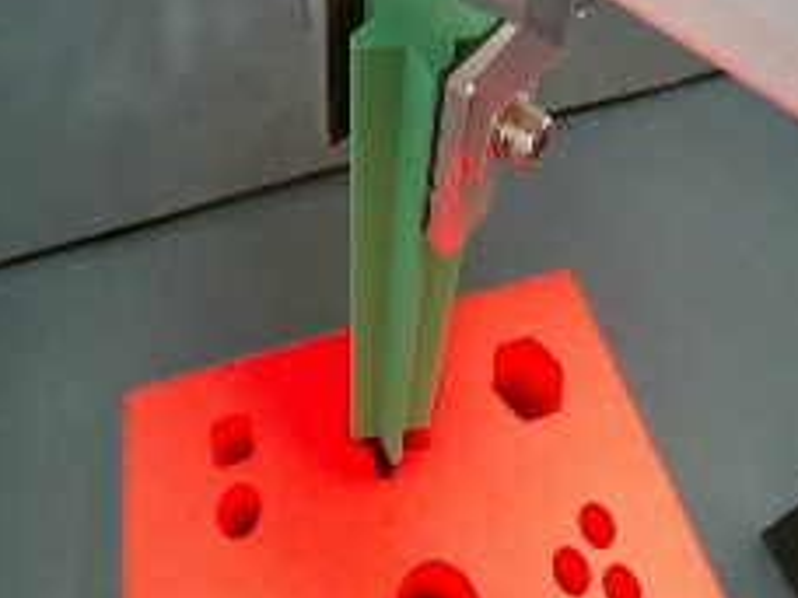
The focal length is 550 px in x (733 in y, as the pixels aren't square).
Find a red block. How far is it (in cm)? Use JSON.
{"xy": [540, 512], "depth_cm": 23.1}
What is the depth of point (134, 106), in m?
0.353
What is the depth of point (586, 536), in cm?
24.1
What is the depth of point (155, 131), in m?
0.358
